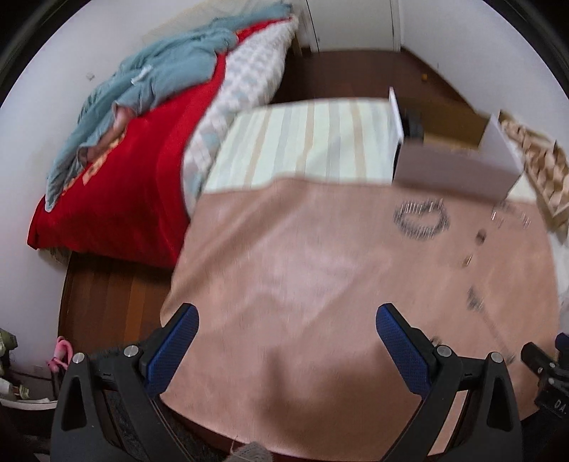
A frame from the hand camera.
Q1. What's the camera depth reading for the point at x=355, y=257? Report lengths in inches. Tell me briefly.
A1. I'd estimate 8.6 in.

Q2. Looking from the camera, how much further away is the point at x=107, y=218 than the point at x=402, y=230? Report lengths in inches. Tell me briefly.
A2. Roughly 6.7 in.

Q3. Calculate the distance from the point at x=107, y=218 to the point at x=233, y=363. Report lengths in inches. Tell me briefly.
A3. ~17.9 in

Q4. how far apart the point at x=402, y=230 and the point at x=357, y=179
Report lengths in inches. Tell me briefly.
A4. Around 3.4 in.

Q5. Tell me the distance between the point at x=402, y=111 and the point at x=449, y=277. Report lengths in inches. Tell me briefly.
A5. Estimated: 9.3 in.

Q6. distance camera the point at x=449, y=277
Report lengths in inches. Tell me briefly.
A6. Approximately 7.1 in.

